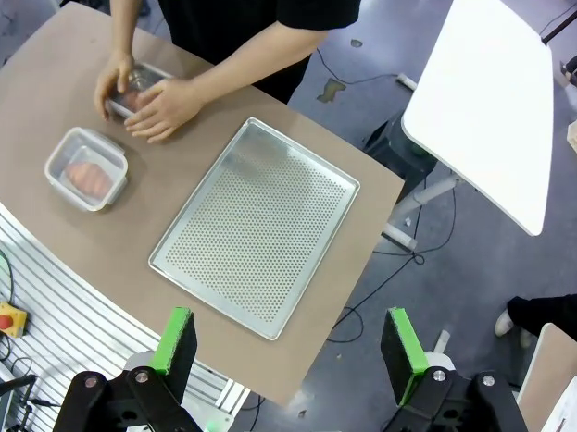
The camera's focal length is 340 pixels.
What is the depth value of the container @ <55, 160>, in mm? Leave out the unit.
611
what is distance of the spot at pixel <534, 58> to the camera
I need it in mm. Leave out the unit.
1123
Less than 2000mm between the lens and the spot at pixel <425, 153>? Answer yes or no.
Yes
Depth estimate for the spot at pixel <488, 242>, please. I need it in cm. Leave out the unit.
183.4
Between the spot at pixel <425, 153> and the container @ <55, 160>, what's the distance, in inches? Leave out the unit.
53.2
